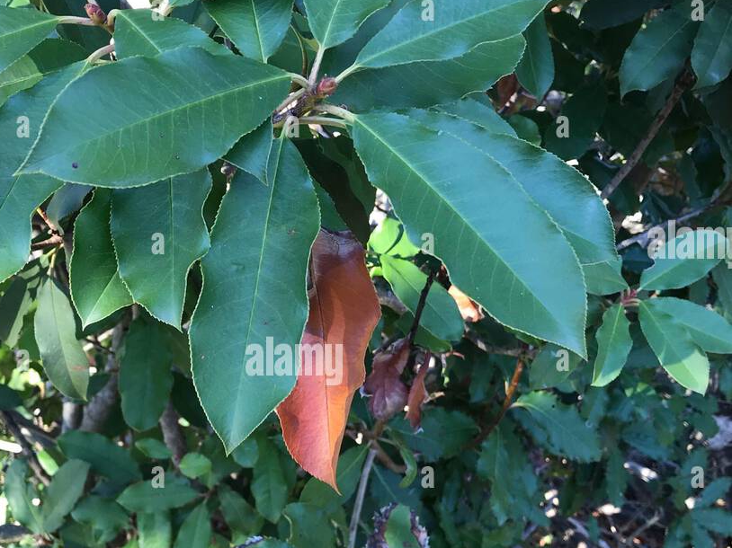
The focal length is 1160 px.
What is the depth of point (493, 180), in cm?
31.0
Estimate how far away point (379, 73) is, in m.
0.35
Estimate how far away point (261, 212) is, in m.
0.33
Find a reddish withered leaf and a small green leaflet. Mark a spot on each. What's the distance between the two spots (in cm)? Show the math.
Reddish withered leaf: at (331, 355), depth ≈ 35.9 cm
Small green leaflet: at (254, 295), depth ≈ 32.0 cm
Gap across the image ≈ 2.7 cm
Depth gap = 35.9 - 32.0 = 3.9 cm
Distance = √(gap across the image² + depth gap²) = √(2.7² + 3.9²) = 4.7 cm
